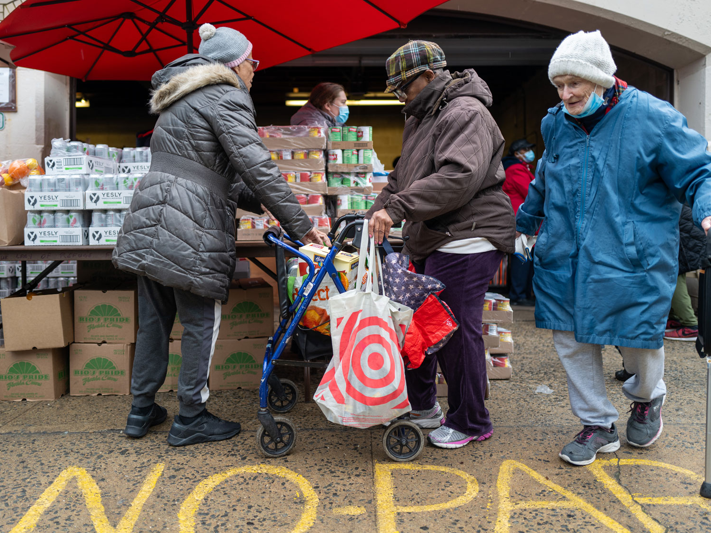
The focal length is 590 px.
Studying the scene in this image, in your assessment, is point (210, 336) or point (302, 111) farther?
point (302, 111)

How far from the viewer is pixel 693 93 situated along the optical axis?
6201 millimetres

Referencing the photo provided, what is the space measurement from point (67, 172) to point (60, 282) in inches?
85.3

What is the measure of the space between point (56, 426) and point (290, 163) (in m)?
2.22

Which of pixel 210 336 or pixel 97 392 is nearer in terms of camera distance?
pixel 210 336

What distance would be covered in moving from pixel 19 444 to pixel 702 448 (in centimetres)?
336

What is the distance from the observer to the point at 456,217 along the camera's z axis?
275 cm

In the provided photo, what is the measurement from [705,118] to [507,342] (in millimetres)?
3852

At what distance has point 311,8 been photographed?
403 cm

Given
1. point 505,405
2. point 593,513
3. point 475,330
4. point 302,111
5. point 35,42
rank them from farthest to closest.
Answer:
1. point 302,111
2. point 35,42
3. point 505,405
4. point 475,330
5. point 593,513

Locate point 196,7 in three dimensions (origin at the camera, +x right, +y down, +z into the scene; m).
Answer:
(-1.16, -1.89, 4.30)

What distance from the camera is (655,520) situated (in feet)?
7.11

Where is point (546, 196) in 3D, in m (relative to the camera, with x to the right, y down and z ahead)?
(0.90, -0.33, 2.75)

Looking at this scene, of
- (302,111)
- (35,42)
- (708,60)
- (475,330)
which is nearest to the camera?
(475,330)

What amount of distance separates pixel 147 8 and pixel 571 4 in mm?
4233

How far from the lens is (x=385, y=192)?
3240mm

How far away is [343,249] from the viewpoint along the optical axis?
3261 mm

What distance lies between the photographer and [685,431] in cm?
300

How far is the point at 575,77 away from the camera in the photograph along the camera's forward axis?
2.42 metres

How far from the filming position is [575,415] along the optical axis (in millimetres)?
2984

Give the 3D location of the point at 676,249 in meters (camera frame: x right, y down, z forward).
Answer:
(1.37, -0.07, 2.47)

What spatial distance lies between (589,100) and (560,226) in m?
0.55

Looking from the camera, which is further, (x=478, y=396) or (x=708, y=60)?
(x=708, y=60)
